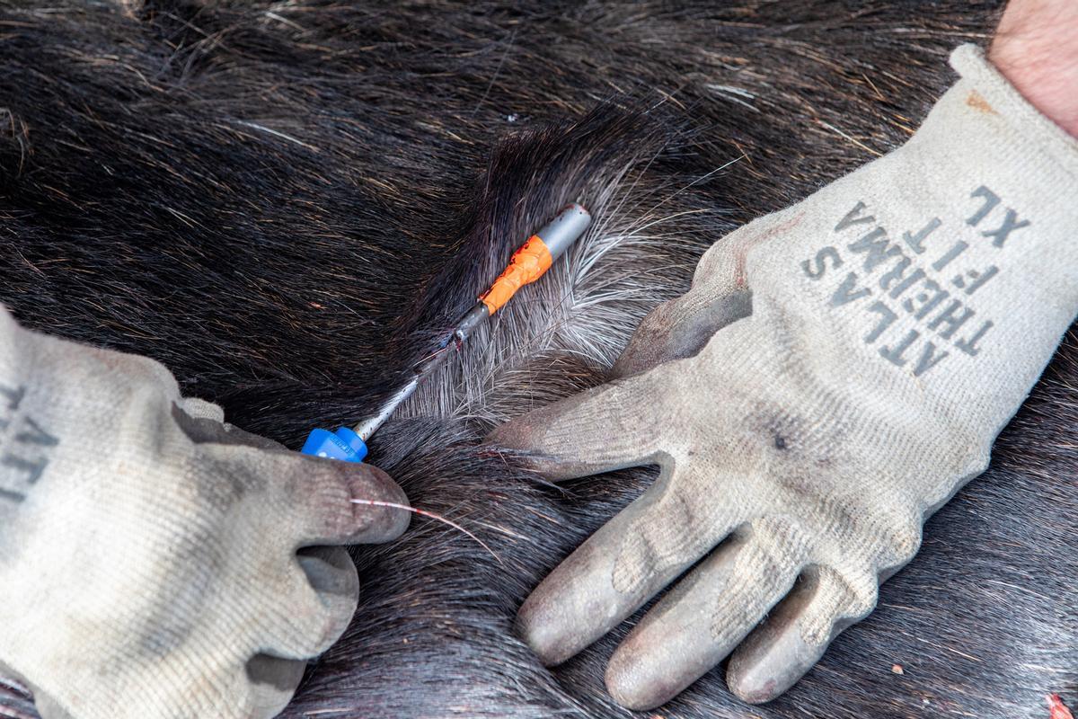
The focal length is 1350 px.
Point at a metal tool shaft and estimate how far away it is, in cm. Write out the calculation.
Location: (481, 314)
Endpoints: (360, 437), (584, 210)
Apparent size = √((584 − 360)² + (437 − 210)²) = 319 px
Actual size ≈ 11.5 cm
Distance = focal length × actual size / apparent size = 1350 × 11.5 / 319 = 48.7 cm
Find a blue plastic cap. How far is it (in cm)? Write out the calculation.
Location: (335, 444)
Endpoints: (304, 442), (366, 448)
Apparent size = √((366 − 304)² + (448 − 442)²) = 62 px
Actual size ≈ 2.1 cm
Distance = focal length × actual size / apparent size = 1350 × 2.1 / 62 = 45.7 cm
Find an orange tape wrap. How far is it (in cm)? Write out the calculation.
Location: (518, 273)
Endpoints: (486, 308), (545, 244)
Apparent size = √((545 − 486)² + (308 − 244)²) = 87 px
Actual size ≈ 3.2 cm
Distance = focal length × actual size / apparent size = 1350 × 3.2 / 87 = 49.7 cm
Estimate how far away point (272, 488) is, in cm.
40.9
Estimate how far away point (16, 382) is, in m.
0.384
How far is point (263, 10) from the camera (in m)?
0.498
